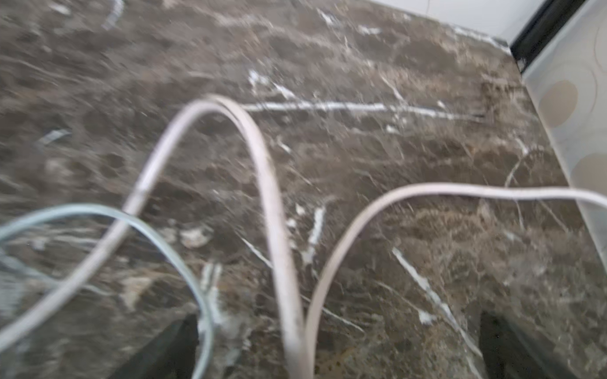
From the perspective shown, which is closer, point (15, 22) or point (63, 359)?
point (63, 359)

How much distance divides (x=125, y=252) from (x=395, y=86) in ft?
0.810

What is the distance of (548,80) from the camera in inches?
14.06

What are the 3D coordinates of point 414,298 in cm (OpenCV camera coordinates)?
(7.0, 6.3, 18.3)

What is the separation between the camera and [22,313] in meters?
0.160

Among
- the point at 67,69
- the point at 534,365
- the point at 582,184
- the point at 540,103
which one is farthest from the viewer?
the point at 540,103

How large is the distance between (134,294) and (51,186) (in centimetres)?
8.1

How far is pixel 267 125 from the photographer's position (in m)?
0.233

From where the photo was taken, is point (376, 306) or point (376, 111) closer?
point (376, 306)

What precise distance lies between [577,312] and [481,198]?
3.68 inches

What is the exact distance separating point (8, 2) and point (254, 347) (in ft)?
1.019

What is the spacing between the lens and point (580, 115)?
0.307 metres

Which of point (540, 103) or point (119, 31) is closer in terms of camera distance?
point (119, 31)

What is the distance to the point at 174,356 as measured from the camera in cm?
9.2

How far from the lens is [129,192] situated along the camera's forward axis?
194mm

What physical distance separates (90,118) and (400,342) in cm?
23.8

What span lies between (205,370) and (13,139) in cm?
17.4

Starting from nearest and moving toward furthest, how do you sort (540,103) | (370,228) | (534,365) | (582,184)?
(534,365), (370,228), (582,184), (540,103)

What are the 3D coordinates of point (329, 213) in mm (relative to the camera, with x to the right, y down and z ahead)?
(19, 14, 204)

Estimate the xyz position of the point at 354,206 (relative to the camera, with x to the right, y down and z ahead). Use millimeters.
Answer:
(38, 10, 209)

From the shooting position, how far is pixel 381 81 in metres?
0.279

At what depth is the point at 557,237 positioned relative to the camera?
218 mm

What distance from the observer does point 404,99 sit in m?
0.270
